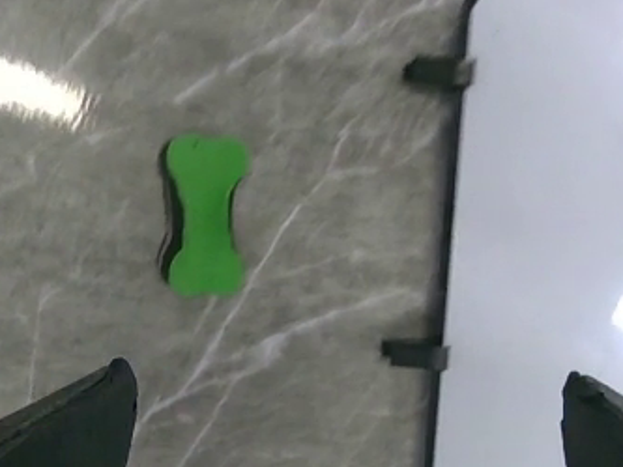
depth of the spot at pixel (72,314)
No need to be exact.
Seen from the camera, the spot at pixel (72,314) lies at a depth of 351 mm.
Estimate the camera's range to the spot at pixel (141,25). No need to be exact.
The camera is separated from the spot at pixel (141,25) by 350 mm.
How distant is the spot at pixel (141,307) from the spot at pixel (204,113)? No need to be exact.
The estimated distance from the spot at pixel (141,307) to the spot at pixel (204,113) is 98 mm.
